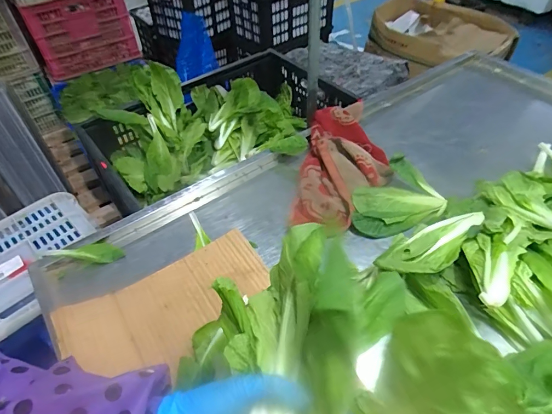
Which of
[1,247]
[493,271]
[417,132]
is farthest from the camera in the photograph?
[1,247]

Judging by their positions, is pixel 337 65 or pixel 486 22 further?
pixel 486 22

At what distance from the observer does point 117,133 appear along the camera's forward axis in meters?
0.94

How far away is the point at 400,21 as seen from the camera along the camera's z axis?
191.1cm

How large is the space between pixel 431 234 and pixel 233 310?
334mm

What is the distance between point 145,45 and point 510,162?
213.1cm

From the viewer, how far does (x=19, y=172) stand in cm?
139.0

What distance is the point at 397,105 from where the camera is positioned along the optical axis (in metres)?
0.83

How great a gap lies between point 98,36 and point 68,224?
1044 millimetres

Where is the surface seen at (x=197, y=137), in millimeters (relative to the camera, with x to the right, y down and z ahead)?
(-194, -171, 927)

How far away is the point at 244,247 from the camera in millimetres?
571

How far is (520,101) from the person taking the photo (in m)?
0.80

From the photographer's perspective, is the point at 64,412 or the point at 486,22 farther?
the point at 486,22

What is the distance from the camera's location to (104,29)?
1.56m

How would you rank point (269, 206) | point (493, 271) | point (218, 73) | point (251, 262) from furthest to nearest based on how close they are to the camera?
point (218, 73), point (269, 206), point (251, 262), point (493, 271)

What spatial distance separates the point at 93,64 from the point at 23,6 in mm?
321

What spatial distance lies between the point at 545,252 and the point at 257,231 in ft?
1.31

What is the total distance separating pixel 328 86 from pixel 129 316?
0.77m

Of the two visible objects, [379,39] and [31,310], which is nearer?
[31,310]

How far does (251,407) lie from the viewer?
0.29 meters

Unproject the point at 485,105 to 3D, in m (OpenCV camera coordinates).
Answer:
(0.449, -0.218, 0.805)

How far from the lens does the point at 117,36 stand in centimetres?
160.9

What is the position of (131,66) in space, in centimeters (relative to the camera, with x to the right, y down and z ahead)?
(-64.2, -62.3, 166.4)
